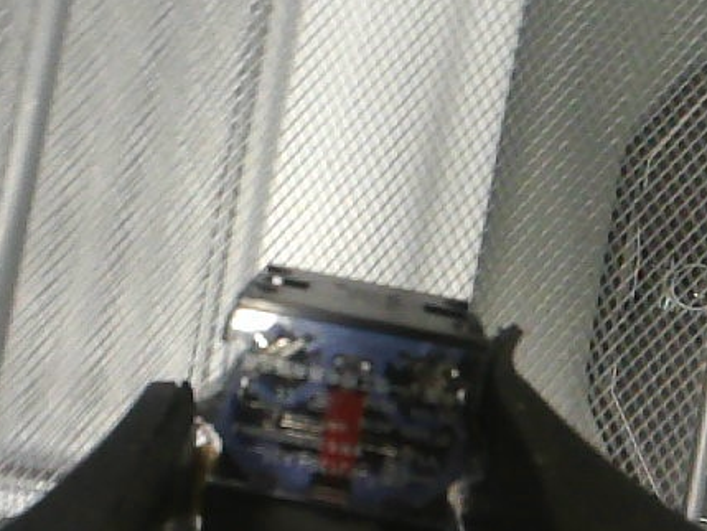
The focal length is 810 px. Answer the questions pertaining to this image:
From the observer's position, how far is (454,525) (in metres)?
0.112

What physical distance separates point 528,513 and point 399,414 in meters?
0.024

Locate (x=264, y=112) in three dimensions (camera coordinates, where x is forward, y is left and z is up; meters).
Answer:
(0.325, 0.036, 0.062)

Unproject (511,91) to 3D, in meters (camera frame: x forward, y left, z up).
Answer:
(0.318, -0.062, 0.068)

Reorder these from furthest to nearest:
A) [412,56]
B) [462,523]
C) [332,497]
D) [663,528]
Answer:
1. [412,56]
2. [462,523]
3. [332,497]
4. [663,528]

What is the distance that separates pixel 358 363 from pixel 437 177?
21.9 centimetres

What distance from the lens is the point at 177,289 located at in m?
0.328

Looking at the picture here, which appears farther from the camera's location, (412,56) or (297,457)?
(412,56)

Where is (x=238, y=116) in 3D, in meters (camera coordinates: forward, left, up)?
(0.325, 0.047, 0.060)

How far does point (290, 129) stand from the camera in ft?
1.067

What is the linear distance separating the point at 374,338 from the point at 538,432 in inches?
0.97

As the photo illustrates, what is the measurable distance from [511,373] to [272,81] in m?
0.236

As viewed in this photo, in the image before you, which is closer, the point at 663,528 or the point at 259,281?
the point at 663,528

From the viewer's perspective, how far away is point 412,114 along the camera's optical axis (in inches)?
12.65

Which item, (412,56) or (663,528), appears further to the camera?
(412,56)

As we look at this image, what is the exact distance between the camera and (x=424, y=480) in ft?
0.356

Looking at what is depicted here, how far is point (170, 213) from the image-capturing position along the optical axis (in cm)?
32.3

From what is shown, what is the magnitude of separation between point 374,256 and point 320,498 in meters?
0.220

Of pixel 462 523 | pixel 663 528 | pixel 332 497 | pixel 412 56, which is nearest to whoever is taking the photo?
pixel 663 528

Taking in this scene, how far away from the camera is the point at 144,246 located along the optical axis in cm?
32.4

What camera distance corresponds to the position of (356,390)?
0.356ft

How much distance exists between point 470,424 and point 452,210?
215 mm

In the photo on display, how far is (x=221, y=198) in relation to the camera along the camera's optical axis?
1.070 feet
